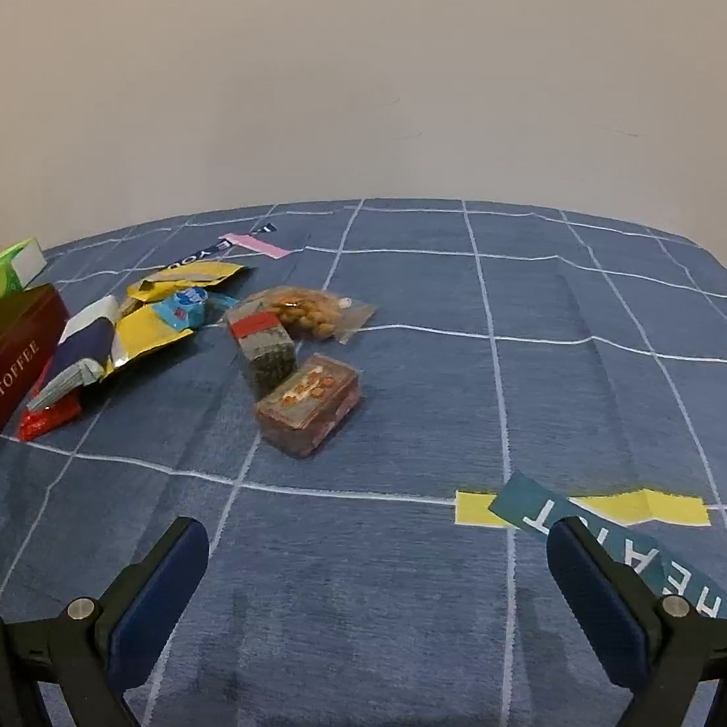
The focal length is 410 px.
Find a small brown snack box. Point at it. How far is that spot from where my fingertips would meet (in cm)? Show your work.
Where the fingertips would meet: at (380, 515), depth ≈ 12.9 cm
Small brown snack box: at (311, 402), depth ≈ 19.2 cm
Ahead = object depth - fingertip depth = 19.2 - 12.9 = 6.3 cm
Right of the fingertips ≈ -3.2 cm
Down from the fingertips ≈ -3.7 cm
Straight-line distance = sqrt(ahead^2 + right^2 + down^2) = sqrt(6.3^2 + (-3.2)^2 + (-3.7)^2) = 8.0 cm
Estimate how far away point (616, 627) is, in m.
0.063
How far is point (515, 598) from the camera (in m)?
0.139
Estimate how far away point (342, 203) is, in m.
0.471
